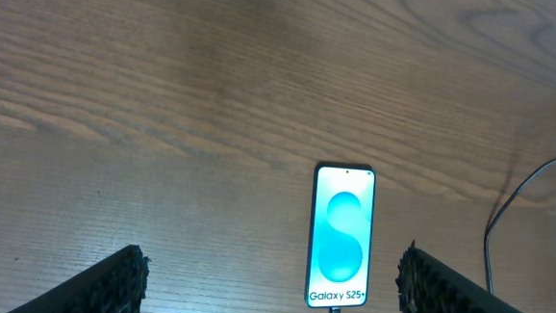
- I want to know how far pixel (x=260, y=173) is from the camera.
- about 33.4 centimeters
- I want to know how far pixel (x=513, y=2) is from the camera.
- about 45.4 centimeters
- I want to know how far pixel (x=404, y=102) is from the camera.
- about 39.2 centimeters
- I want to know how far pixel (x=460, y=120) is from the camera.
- about 41.9 centimeters
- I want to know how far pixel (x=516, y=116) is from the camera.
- about 45.1 centimeters
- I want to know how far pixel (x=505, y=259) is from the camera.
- about 43.9 centimeters
